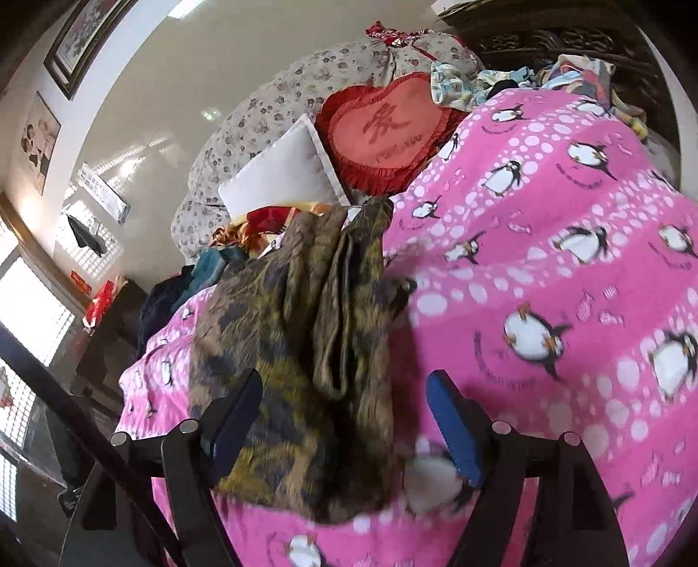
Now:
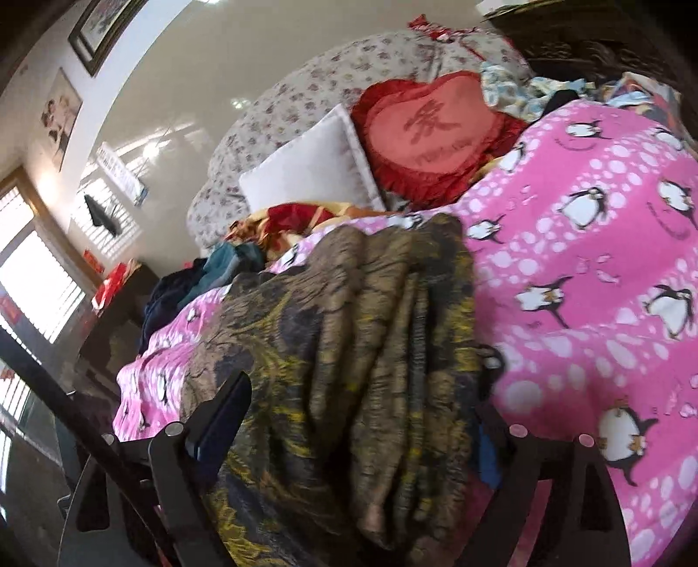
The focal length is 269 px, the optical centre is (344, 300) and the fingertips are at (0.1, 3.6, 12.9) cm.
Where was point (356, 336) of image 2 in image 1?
[309, 271]
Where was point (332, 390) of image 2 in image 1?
[296, 302]
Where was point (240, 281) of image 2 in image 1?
[230, 269]
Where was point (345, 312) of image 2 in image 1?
[301, 256]
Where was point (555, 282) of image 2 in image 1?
[473, 237]
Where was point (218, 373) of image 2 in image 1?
[222, 324]
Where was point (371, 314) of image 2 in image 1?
[318, 257]
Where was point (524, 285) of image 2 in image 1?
[452, 245]
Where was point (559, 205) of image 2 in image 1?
[483, 180]
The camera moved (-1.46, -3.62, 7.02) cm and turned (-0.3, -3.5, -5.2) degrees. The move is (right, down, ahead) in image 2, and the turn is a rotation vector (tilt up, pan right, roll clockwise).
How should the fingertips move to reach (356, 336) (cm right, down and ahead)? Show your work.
Match in image 1: (309, 271)
Lens distortion: small
With the camera's turn undone = (309, 271) rotated by (0.3, 3.5, 5.2) degrees = (328, 267)
Disparity in y = 267 - 336 = -69 px
Pixels from centre = 267 - 300 = -33 px
Depth = (focal length * move down - pixels from centre * move ahead) / disparity = (269 * (-3.62) - (-33) * 7.02) / (-69) = (-973.78 - (-231.66)) / (-69) = -742.12 / (-69) = 10.8 cm
Right of the camera = (x - centre x) * depth / focal length = (356 - 344) * 10.8 / 269 = 0.5 cm
Down from the camera = (y - centre y) * depth / focal length = (336 - 300) * 10.8 / 269 = 1.4 cm
Offset = (right, down, depth) - fingertips = (0.5, 1.4, 10.8) - (0.1, 3.6, 12.9) = (0.4, -2.2, -2.1) cm
Would the fingertips close on that exact spot? no
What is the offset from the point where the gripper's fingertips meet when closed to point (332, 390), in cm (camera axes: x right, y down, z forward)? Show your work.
Match in image 1: (296, 302)
Lens distortion: small
With the camera's turn undone = (296, 302) rotated by (0.3, 3.5, 5.2) degrees = (313, 297)
Disparity in y = 297 - 390 = -93 px
Pixels from centre = 297 - 300 = -3 px
Depth = (focal length * move down - pixels from centre * move ahead) / disparity = (269 * (-3.62) - (-3) * 7.02) / (-93) = (-973.78 - (-21.06)) / (-93) = -952.72 / (-93) = 10.2 cm
Right of the camera = (x - centre x) * depth / focal length = (332 - 344) * 10.2 / 269 = -0.5 cm
Down from the camera = (y - centre y) * depth / focal length = (390 - 300) * 10.2 / 269 = 3.4 cm
Offset = (right, down, depth) - fingertips = (-0.5, 3.4, 10.2) - (0.1, 3.6, 12.9) = (-0.6, -0.2, -2.7) cm
Would the fingertips close on that exact spot? maybe
